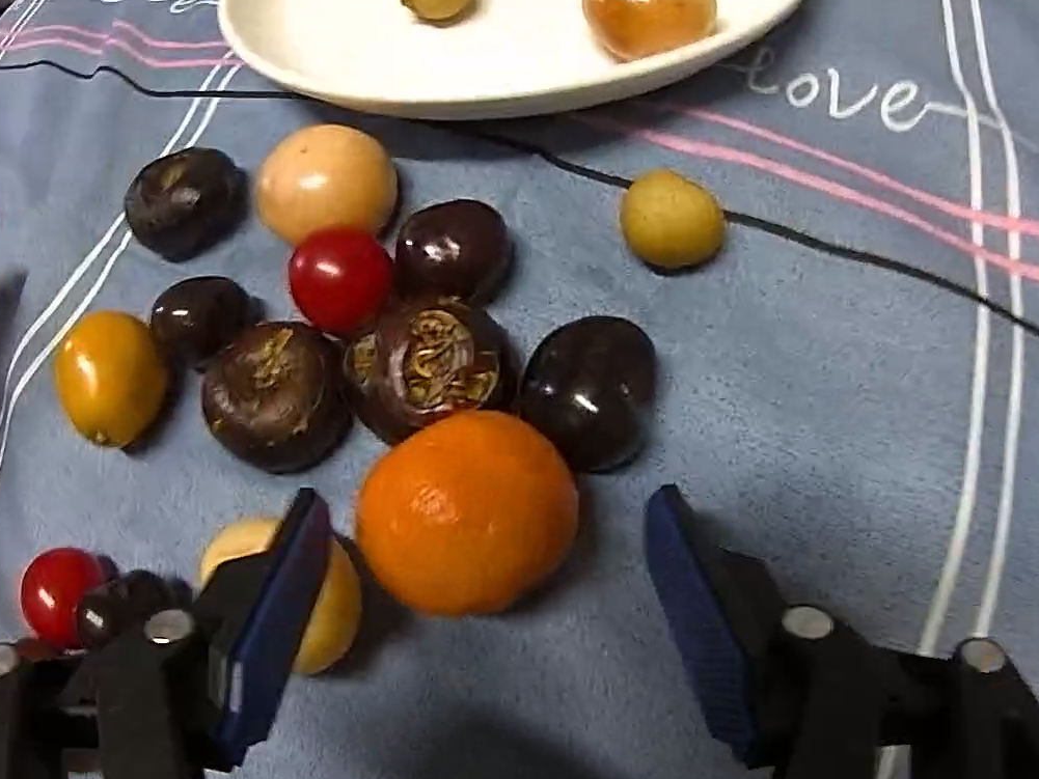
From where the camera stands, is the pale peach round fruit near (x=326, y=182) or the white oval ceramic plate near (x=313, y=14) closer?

the pale peach round fruit

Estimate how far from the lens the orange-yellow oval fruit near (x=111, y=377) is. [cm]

about 16.5 cm

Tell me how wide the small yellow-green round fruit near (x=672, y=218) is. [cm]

about 2.9 cm

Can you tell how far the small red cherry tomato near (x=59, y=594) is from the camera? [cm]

about 13.9 cm

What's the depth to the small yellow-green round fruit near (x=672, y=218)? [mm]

about 159 mm

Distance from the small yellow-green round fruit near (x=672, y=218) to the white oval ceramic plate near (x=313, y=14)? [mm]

about 193 mm

